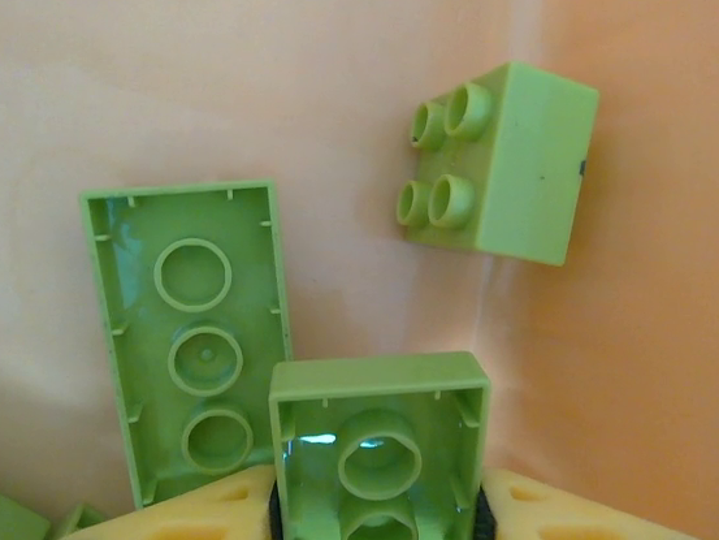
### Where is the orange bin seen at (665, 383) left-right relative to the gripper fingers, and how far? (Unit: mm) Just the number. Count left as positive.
-49

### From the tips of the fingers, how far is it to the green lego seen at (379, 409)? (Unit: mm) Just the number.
24

